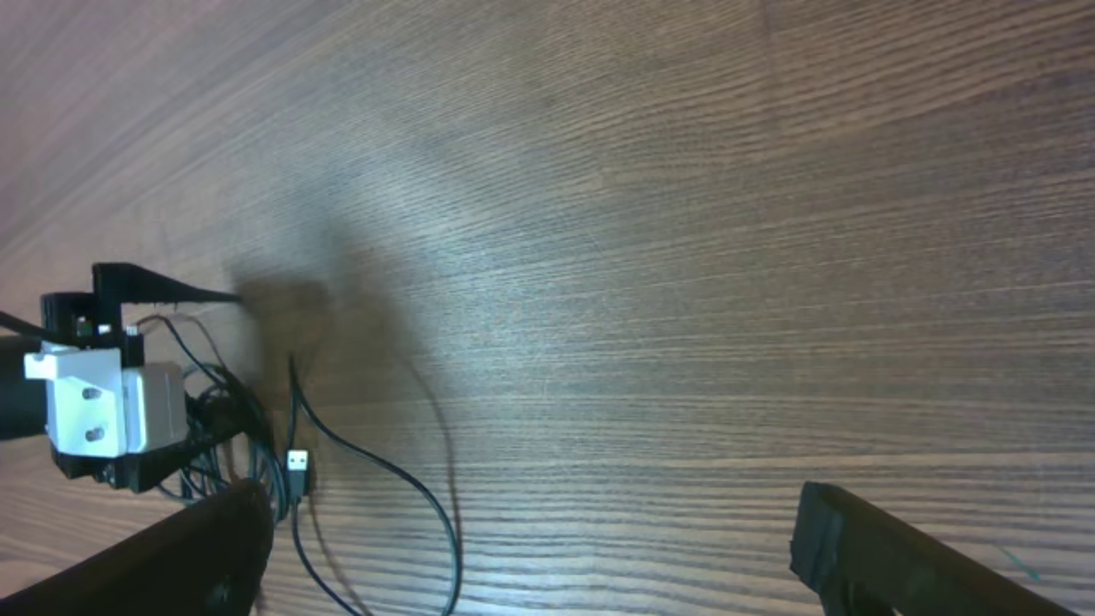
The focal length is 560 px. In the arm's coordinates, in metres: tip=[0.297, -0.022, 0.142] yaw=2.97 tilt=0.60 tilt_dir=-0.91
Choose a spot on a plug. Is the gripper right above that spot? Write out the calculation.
Plug: pixel (298, 454)
Spot straight below the gripper: (710, 377)
Gap right in the image ≈ -0.260 m
Gap up in the image ≈ -0.074 m
Image right, in the arm's axes = (cos(yaw), sin(yaw)) = (cos(2.97), sin(2.97)) = (-0.985, 0.171)
Image up, in the arm's axes = (-sin(yaw), cos(yaw)) = (-0.171, -0.985)
Move = gap right × image right + gap up × image up = -0.260 × (-0.985, 0.171) + (-0.074) × (-0.171, -0.985) = (0.269, 0.028) m
Target = tip + move = (0.297, -0.022) + (0.269, 0.028) = (0.566, 0.006) m
Length of the move = √(0.269² + 0.028²) = 0.270 m
Lined up (within 0.02 m)? 0.270 ≥ 0.02, so no
